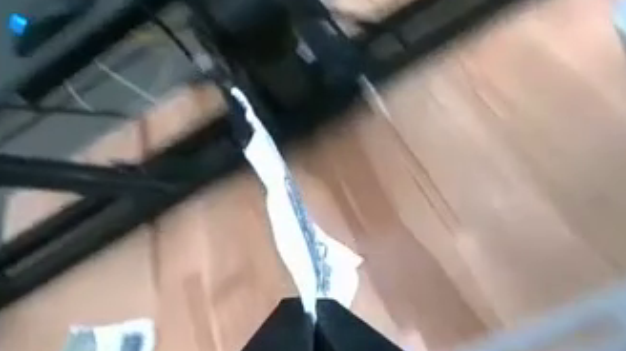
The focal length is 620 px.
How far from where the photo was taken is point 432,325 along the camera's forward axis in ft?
1.204

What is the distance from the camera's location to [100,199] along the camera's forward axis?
578mm

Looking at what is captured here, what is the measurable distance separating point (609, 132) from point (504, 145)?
0.206ft

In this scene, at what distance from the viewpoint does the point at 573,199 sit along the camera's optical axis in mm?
384

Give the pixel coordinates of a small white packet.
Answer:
[292,245]

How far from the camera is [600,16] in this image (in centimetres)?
47.6

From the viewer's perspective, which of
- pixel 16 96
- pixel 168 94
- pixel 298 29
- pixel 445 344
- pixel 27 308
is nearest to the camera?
pixel 445 344

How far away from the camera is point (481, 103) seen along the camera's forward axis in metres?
0.469

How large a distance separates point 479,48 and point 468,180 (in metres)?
0.135

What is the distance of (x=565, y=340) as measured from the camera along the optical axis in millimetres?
276

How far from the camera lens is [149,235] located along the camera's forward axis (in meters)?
0.539

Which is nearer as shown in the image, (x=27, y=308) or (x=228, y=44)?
(x=228, y=44)

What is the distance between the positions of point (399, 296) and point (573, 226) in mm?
109

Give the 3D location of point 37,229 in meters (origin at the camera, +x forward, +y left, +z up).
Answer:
(0.594, 0.276, -0.054)

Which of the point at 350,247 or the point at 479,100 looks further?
the point at 479,100

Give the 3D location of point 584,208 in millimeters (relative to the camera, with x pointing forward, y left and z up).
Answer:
(376, -158, -20)

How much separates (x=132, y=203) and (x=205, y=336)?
0.172 meters

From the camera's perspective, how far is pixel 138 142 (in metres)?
0.651
